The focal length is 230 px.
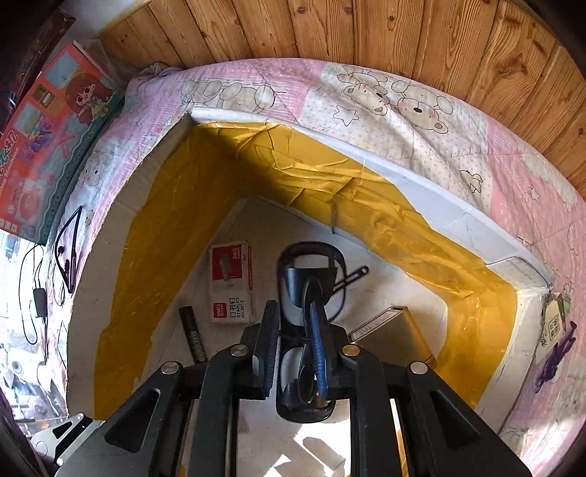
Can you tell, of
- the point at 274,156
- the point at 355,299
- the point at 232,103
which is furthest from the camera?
the point at 232,103

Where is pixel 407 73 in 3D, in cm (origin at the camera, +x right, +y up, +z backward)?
(15.1, 23.1, -20.0)

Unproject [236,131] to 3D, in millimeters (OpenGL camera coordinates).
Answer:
(-30, 61, -103)

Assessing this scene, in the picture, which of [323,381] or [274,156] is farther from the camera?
[274,156]

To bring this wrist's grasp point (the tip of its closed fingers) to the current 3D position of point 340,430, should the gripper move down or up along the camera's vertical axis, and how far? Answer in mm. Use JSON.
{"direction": "down", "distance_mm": 124}

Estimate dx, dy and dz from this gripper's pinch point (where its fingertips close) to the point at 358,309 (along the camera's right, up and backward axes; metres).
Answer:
(0.052, -0.014, -0.048)

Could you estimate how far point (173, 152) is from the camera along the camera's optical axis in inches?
4.38

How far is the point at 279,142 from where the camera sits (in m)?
0.098

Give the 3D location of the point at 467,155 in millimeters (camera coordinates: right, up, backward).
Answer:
(191, 102, -176)

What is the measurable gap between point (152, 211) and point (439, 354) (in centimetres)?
24.9

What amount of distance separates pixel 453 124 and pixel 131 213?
1.063ft

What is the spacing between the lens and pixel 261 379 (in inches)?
2.62

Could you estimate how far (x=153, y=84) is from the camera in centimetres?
30.7

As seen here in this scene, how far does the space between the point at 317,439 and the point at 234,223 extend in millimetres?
219

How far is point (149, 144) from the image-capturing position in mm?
280

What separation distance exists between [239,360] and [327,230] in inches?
5.51

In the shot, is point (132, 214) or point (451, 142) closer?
point (132, 214)

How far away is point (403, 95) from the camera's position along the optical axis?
7.96 inches

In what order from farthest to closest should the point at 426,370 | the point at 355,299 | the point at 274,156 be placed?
the point at 355,299, the point at 274,156, the point at 426,370

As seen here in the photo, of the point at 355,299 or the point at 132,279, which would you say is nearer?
the point at 132,279

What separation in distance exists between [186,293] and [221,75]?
0.333m

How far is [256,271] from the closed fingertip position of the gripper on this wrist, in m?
0.071

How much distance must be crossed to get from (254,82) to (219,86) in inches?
2.59

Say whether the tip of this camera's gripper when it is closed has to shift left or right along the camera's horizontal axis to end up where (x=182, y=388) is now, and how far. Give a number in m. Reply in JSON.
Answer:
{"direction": "left", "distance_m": 0.040}

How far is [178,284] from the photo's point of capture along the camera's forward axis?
0.611 feet

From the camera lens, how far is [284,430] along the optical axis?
0.160m

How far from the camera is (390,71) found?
0.210 meters
